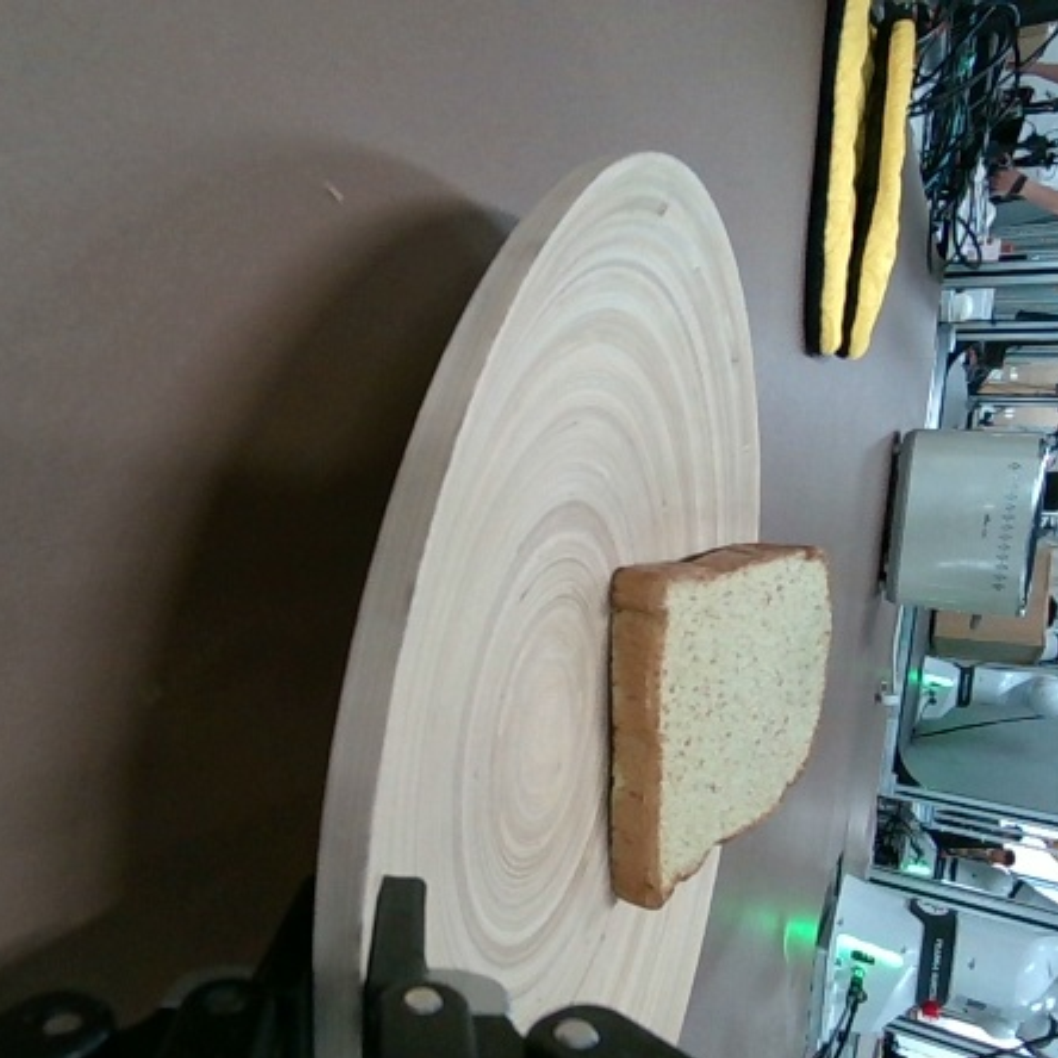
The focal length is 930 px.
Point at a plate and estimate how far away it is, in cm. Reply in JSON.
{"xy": [570, 525], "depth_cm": 24.6}
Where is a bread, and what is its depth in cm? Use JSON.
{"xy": [727, 716], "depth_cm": 31.9}
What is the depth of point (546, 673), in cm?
25.1
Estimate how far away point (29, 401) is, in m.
0.13
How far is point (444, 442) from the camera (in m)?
0.14
